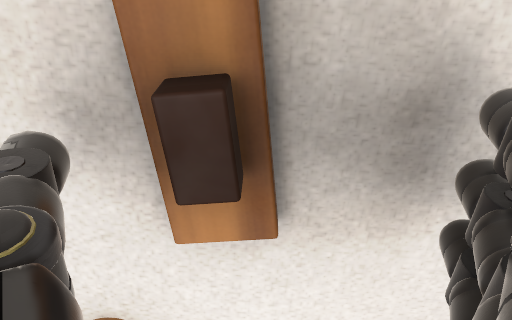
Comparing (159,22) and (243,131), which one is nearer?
(159,22)

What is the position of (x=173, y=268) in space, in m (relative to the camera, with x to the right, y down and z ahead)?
(-0.051, 0.066, 0.234)

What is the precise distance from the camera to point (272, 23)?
16.3 centimetres

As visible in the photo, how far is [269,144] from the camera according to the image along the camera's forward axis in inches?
6.78

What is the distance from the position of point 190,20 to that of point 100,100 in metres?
0.066

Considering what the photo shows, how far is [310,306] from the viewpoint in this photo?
24.7 cm

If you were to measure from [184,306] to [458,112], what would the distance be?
198 mm

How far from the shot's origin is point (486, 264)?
0.364 ft

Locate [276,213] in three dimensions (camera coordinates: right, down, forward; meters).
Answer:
(0.010, 0.027, 0.192)

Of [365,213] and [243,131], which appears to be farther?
[365,213]

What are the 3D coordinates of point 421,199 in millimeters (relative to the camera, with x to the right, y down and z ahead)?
(89, 21, 205)

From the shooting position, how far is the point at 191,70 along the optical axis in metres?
0.156

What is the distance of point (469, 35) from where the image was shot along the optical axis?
0.536 ft

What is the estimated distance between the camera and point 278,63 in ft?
0.563

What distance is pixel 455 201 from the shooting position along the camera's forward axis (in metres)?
0.205

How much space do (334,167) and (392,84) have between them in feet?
0.162

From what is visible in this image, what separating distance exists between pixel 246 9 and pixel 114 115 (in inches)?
3.35

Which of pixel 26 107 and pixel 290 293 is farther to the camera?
pixel 290 293

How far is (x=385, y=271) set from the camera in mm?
231

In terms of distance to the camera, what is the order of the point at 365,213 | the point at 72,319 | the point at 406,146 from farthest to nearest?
the point at 365,213, the point at 406,146, the point at 72,319

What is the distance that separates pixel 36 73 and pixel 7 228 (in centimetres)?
10.9

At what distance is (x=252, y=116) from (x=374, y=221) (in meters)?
0.098

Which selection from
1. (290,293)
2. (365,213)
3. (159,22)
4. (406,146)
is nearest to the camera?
(159,22)
